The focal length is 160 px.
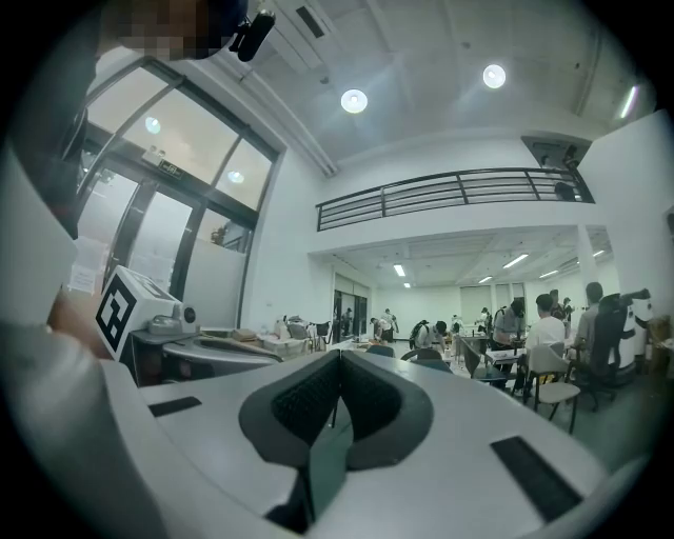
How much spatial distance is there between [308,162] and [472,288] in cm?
805.7

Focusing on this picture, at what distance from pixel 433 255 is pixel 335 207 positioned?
2779mm

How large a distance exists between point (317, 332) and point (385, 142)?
15.511ft

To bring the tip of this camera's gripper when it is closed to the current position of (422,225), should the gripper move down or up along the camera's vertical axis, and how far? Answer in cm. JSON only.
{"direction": "up", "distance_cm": 85.7}

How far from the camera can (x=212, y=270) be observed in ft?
7.088

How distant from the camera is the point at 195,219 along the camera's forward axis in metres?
1.858

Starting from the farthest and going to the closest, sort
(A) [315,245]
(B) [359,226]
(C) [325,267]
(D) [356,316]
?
(D) [356,316], (C) [325,267], (A) [315,245], (B) [359,226]

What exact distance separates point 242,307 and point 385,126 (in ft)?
16.289

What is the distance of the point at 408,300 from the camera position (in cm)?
697.9

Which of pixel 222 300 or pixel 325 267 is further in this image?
pixel 325 267

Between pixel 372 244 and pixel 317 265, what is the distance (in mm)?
1585

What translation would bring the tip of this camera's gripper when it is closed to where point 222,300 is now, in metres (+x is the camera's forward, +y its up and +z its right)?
(2.168, -0.437, -1.943)

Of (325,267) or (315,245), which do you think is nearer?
(315,245)

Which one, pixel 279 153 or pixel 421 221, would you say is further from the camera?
pixel 279 153

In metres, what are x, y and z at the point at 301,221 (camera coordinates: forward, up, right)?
(3.575, 1.154, -0.903)

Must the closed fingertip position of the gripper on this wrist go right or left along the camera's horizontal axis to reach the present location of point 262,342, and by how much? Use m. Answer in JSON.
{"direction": "left", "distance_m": 1.168}

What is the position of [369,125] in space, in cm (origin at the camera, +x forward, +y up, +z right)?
(302.2, 349.6, 68.8)

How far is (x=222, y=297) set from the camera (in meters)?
2.277

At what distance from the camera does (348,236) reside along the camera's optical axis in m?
3.263

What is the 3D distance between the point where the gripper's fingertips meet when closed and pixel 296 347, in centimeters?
318.6

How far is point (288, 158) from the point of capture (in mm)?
3200

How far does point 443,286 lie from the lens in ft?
21.085

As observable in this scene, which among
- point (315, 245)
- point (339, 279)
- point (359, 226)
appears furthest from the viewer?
point (339, 279)

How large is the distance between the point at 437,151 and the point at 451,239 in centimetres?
223.8

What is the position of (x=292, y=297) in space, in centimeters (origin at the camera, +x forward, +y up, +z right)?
(320.9, -54.9, -100.0)

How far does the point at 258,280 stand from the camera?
254.1 centimetres

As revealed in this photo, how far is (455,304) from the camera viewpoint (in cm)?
604.4
